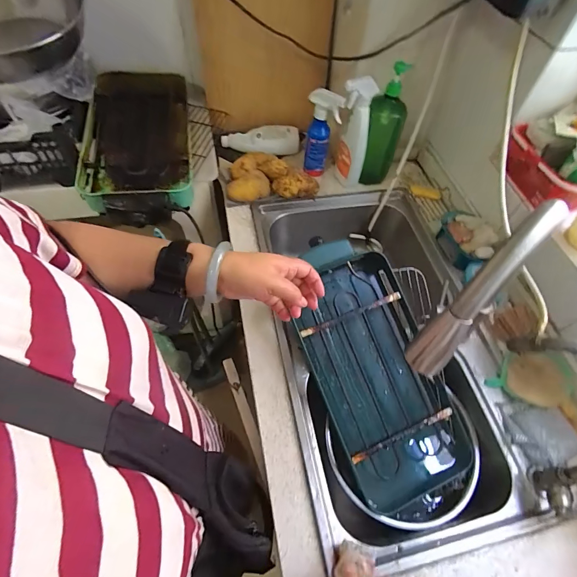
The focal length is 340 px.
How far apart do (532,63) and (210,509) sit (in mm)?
928

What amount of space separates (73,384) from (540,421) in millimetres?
700

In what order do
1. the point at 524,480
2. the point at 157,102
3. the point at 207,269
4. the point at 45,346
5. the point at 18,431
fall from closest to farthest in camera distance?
the point at 18,431
the point at 45,346
the point at 207,269
the point at 524,480
the point at 157,102

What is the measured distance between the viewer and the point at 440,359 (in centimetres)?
41.1

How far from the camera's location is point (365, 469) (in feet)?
1.99

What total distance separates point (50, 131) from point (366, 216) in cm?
73.9

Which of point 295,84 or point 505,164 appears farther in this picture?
point 295,84

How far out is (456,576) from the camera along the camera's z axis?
1.515 feet

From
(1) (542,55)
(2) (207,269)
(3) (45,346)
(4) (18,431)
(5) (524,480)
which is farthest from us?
(1) (542,55)

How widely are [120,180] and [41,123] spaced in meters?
0.17

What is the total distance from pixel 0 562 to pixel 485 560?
1.947 ft

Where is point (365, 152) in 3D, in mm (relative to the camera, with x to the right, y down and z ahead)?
(202, -353, 880)

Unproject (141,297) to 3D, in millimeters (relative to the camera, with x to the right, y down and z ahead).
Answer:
(-169, 12, 399)

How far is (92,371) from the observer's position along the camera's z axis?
0.27m

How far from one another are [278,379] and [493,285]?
1.291ft

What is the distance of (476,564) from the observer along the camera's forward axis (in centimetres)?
47.4

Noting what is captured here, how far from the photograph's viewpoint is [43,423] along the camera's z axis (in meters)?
0.23

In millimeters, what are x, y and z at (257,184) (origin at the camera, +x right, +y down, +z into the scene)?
(-76, -258, 858)

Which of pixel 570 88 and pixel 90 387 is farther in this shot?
pixel 570 88

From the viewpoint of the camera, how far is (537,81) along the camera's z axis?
26.00 inches

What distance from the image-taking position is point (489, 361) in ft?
2.15

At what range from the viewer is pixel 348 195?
3.007 ft
